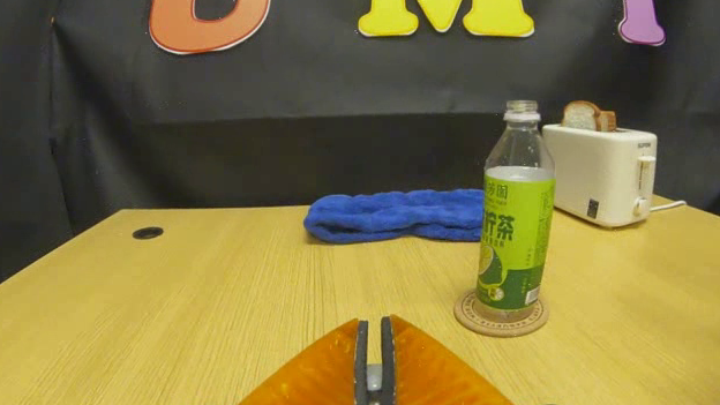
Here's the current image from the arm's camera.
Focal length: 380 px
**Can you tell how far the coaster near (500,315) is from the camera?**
About 289 millimeters from the camera.

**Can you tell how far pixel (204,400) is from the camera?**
About 204 millimeters from the camera.

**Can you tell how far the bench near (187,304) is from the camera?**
About 332 millimeters from the camera.

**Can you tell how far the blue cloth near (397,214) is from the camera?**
About 508 millimeters from the camera.

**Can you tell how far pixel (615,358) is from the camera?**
About 214 millimeters from the camera.

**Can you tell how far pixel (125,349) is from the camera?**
About 245 millimeters from the camera.

